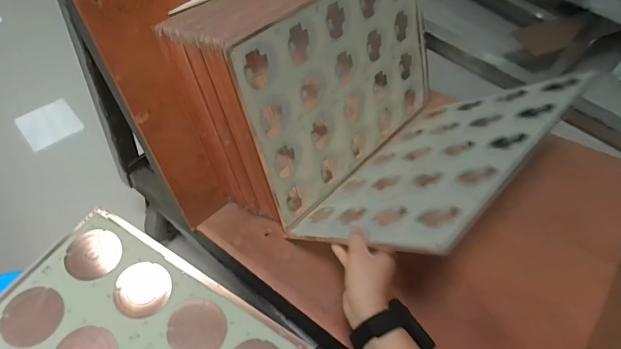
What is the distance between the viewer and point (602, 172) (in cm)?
71.0

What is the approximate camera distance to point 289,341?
0.472 metres

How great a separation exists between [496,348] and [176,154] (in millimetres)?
531

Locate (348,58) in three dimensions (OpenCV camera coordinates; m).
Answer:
(0.062, -0.194, 0.705)

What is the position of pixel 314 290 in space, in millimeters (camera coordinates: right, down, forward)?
(4, 174, 636)

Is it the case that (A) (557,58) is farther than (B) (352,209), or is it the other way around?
(A) (557,58)

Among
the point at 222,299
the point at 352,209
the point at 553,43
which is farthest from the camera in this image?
the point at 553,43

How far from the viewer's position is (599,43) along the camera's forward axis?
5.031 ft

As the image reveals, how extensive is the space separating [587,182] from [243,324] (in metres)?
0.591

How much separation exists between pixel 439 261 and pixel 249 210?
32.3 cm

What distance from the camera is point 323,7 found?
0.631 metres

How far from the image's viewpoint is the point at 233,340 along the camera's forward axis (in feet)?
1.510

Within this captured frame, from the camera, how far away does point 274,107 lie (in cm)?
61.5

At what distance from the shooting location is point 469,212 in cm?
47.2

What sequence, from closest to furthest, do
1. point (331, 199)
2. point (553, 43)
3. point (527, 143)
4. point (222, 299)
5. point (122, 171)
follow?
1. point (222, 299)
2. point (527, 143)
3. point (331, 199)
4. point (122, 171)
5. point (553, 43)

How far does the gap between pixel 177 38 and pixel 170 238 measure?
1.833ft

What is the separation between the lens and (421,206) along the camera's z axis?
1.812 ft

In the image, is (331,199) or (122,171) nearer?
(331,199)

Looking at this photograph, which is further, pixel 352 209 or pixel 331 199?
pixel 331 199

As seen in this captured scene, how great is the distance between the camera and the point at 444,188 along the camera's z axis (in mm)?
557

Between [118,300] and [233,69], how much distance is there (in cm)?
31.4

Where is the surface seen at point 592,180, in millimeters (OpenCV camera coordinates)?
(448, 8, 710)

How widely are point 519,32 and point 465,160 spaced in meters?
1.018
